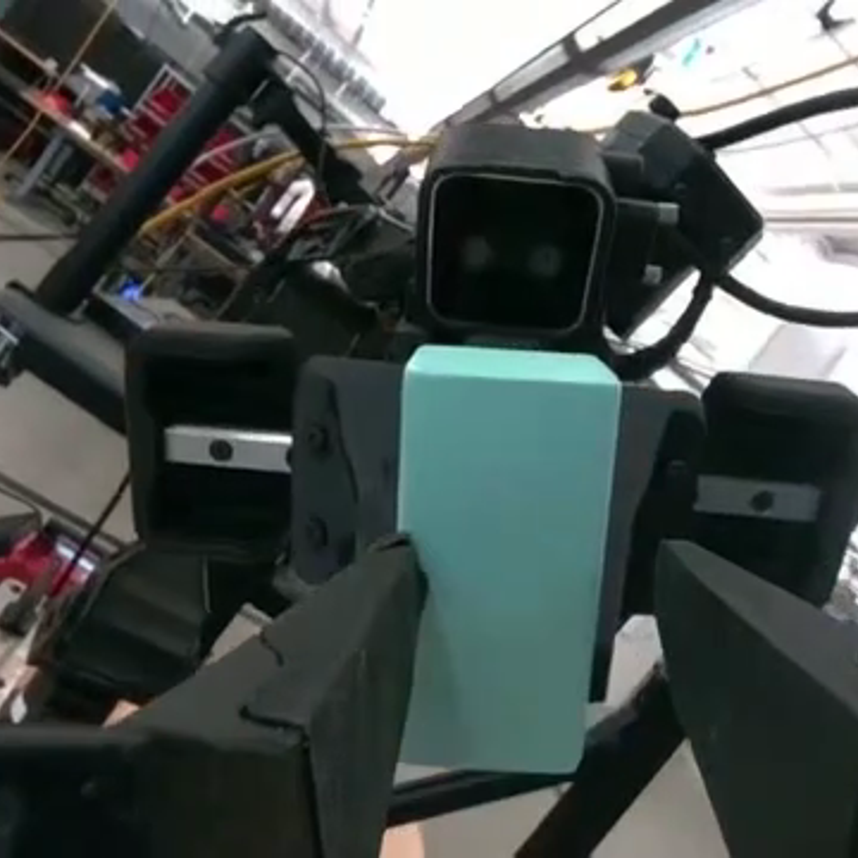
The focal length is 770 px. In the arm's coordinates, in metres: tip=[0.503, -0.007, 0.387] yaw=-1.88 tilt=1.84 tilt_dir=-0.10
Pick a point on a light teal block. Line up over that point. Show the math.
Light teal block: pixel (513, 413)
Spot straight below the gripper: (490, 638)
Error right in the picture ~ -0.016 m, ignoring height (the point only appears right of the landing spot because of the viewpoint)
Error up in the picture ~ -0.011 m, ignoring height (the point only appears above the landing spot because of the viewpoint)
Picture right, in the arm's axes = (cos(yaw), sin(yaw)) = (cos(-1.88), sin(-1.88)) = (-0.304, -0.953)
Picture up, in the arm's axes = (-sin(yaw), cos(yaw)) = (0.953, -0.304)
Move = error right * picture right + error up * picture up = -0.016 * (-0.304, -0.953) + (-0.011) * (0.953, -0.304) = (-0.006, 0.019) m
New position = tip + move = (0.503, -0.007) + (-0.006, 0.019) = (0.497, 0.012) m
Distance to move = sqrt((-0.006)**2 + 0.019**2) = 0.01992 m
Already lined up (within 0.02 m)? 0.01992 < 0.02, so yes
